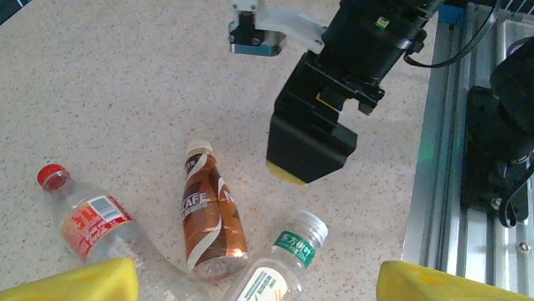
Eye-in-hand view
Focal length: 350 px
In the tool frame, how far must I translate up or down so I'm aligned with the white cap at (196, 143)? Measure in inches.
4.2in down
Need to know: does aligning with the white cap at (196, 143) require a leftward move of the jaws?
Yes
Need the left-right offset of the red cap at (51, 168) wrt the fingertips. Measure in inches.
9.0in left
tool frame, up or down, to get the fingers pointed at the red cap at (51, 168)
Down
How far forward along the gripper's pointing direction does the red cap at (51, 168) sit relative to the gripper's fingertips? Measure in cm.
About 26.0cm
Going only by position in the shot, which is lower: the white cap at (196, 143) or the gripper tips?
The gripper tips
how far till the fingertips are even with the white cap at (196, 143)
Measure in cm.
About 30.9cm
